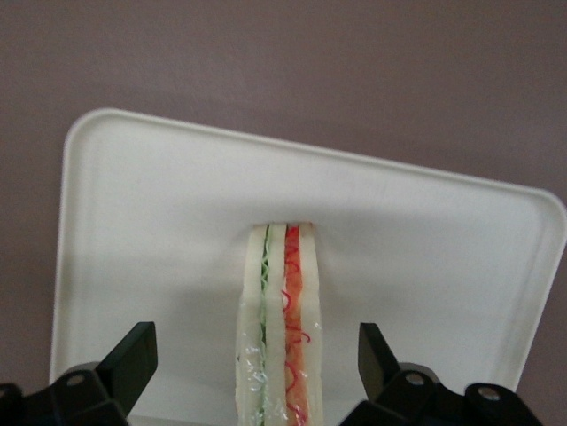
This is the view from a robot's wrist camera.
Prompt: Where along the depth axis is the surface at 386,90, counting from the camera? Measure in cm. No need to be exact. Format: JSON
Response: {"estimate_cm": 25}

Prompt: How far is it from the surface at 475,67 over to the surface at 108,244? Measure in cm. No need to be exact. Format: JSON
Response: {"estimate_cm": 30}

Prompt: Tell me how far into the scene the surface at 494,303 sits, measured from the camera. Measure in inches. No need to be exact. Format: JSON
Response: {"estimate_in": 11}

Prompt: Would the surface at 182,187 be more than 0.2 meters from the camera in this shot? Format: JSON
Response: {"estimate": true}

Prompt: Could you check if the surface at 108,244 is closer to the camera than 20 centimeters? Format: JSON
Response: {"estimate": false}

